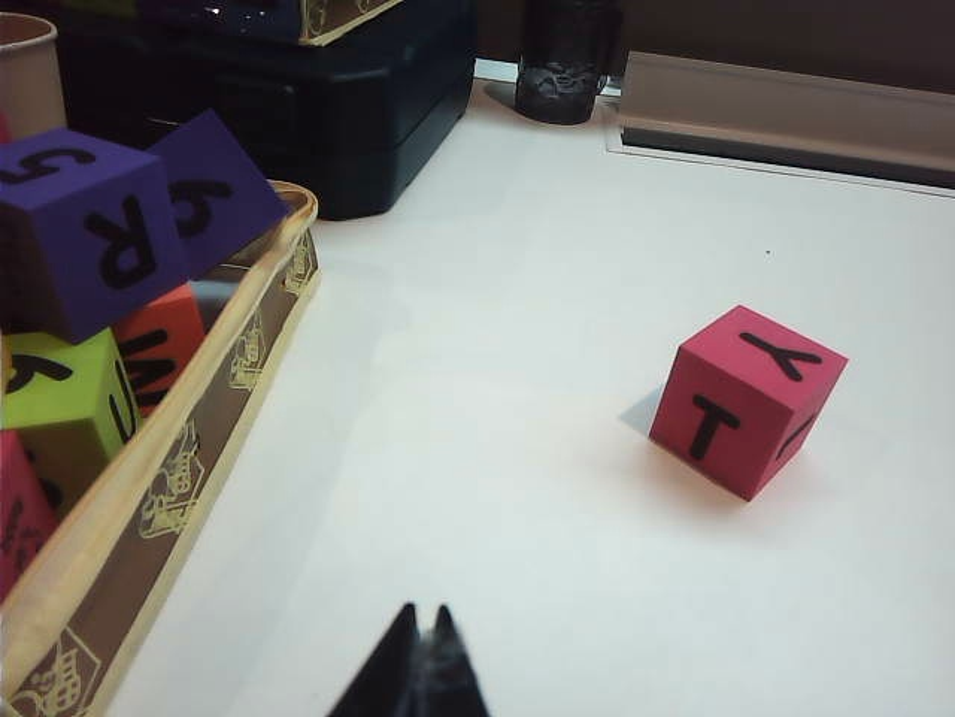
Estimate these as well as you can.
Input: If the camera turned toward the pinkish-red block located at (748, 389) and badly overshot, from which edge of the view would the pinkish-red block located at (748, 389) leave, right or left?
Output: Left.
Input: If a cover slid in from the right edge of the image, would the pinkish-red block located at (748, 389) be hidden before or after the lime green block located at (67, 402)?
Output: Before.
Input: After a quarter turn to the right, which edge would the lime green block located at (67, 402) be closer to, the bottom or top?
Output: Top.
